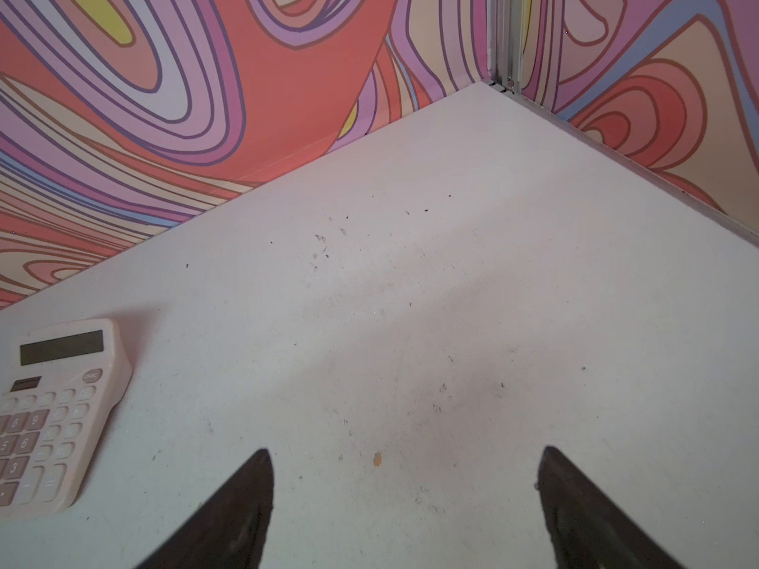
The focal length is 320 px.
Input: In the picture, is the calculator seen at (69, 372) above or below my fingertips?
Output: above
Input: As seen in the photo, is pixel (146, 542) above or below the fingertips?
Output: below
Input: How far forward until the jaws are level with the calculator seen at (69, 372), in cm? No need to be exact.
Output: 17 centimetres
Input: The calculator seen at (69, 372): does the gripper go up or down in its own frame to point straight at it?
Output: down
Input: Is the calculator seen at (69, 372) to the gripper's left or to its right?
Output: left
